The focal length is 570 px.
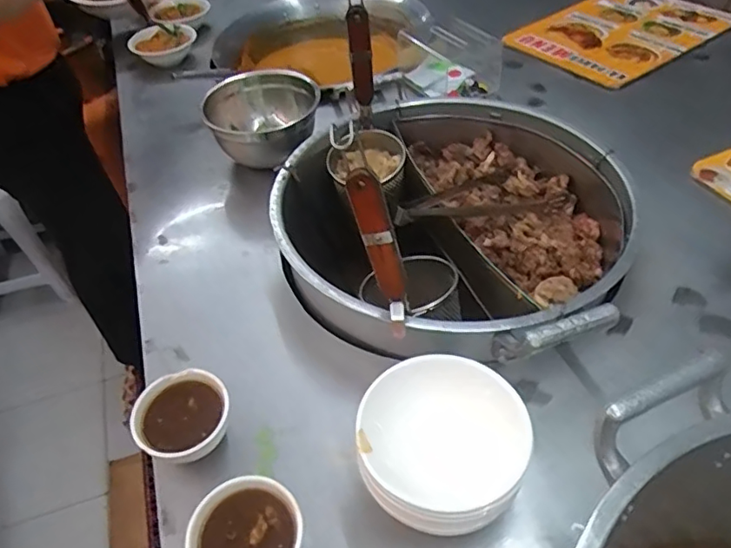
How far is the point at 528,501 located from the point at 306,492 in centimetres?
21.2

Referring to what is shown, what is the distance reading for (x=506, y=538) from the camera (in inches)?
20.53

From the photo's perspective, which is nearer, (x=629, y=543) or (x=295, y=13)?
(x=629, y=543)

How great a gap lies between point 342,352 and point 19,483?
1.31m

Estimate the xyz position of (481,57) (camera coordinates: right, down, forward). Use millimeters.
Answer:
(215, -405, 1066)

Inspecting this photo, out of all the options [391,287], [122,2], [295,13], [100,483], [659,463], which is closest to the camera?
[659,463]

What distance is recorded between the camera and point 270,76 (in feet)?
3.04

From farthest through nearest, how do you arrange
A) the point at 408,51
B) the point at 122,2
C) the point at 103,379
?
1. the point at 103,379
2. the point at 122,2
3. the point at 408,51

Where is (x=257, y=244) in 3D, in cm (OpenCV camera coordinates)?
(-15.3, -4.2, 79.5)

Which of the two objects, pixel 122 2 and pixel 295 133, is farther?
pixel 122 2

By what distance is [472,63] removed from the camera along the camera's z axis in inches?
42.19

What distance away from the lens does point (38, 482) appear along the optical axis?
1.52 metres

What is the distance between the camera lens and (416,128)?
92.4 centimetres

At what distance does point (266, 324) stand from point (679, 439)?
0.47 m

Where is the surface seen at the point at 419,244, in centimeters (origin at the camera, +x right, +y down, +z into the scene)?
(7.5, -4.2, 80.5)

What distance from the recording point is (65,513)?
149.3cm

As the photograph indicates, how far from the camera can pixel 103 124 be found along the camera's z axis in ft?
5.55

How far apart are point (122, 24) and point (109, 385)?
3.421 ft

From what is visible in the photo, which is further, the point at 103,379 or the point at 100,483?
the point at 103,379

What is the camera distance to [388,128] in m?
0.92

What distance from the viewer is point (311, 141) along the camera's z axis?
2.855 ft

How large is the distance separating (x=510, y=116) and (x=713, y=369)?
580 mm

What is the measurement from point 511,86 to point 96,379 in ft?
4.78
